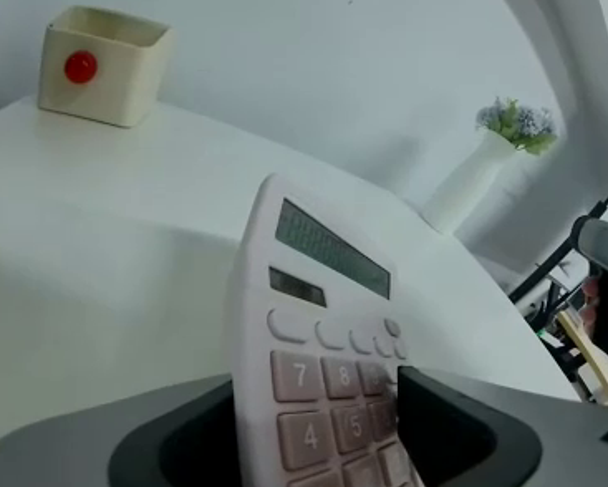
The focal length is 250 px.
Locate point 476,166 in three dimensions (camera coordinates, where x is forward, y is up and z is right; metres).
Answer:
(0.422, 0.157, 0.343)

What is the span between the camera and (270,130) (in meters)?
0.490

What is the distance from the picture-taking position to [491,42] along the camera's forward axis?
1.344 feet

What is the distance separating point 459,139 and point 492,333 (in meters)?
0.550

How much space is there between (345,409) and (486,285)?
1.512 ft

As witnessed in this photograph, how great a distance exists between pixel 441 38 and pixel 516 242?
111.3cm

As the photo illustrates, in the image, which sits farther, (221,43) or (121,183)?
(221,43)

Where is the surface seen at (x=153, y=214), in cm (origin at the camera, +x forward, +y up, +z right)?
(16.6, 2.1, -10.8)

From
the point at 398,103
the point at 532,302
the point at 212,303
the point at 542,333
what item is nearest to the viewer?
the point at 212,303

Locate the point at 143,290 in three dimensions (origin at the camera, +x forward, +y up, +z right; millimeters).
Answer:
(124, -25, -87)

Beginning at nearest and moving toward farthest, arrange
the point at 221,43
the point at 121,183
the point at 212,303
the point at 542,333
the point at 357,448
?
1. the point at 357,448
2. the point at 212,303
3. the point at 121,183
4. the point at 221,43
5. the point at 542,333

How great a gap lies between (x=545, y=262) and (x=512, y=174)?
34.4 cm

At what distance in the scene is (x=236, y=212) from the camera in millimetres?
216

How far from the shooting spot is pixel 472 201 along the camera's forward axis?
1.464ft

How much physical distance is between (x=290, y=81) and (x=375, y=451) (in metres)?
0.532

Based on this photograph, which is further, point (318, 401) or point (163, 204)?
point (163, 204)

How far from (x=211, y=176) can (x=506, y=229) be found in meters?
1.234

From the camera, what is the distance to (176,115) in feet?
1.020

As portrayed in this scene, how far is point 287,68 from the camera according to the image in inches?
16.34

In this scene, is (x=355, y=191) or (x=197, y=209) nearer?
(x=197, y=209)

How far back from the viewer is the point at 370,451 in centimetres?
7.4

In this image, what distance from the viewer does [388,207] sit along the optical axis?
17.46 inches

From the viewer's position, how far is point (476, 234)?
0.911 m
